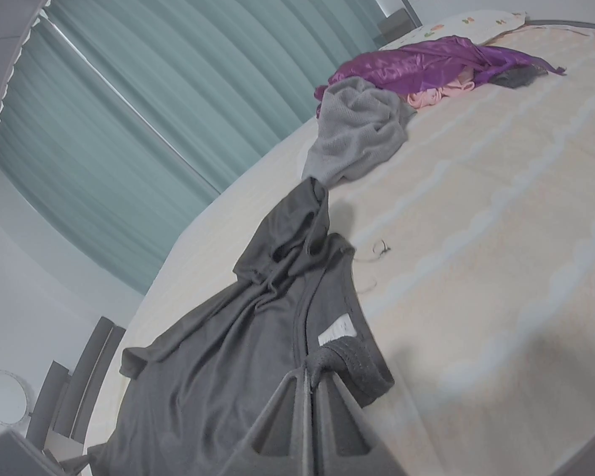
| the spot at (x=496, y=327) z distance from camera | 8.9 centimetres |
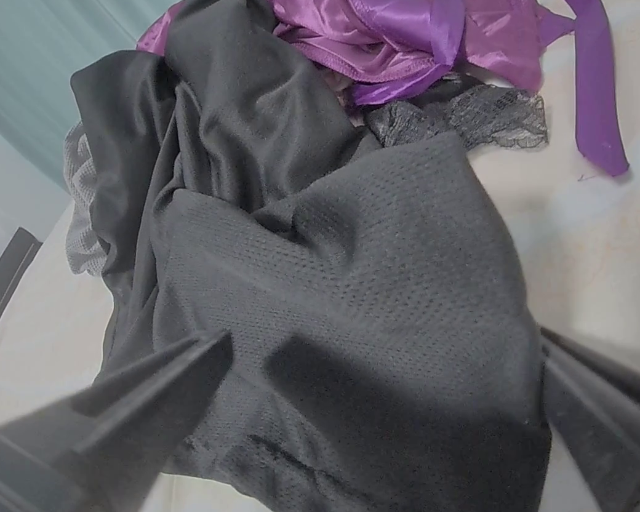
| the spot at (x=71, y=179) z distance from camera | 25.1 centimetres |
